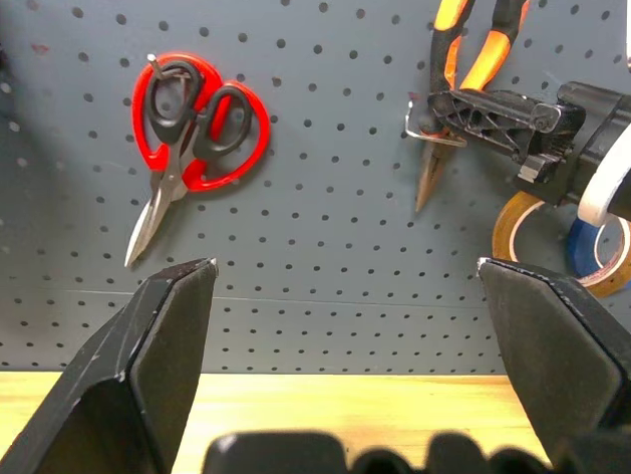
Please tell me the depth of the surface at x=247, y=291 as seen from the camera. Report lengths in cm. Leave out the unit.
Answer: 34.8
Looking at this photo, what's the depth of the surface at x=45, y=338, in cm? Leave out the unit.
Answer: 35.2
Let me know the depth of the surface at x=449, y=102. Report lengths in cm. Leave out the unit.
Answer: 24.5
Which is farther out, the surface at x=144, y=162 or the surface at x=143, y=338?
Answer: surface at x=144, y=162
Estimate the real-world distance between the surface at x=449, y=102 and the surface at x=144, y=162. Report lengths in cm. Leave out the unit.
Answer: 20.8
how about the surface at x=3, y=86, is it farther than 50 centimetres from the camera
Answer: No
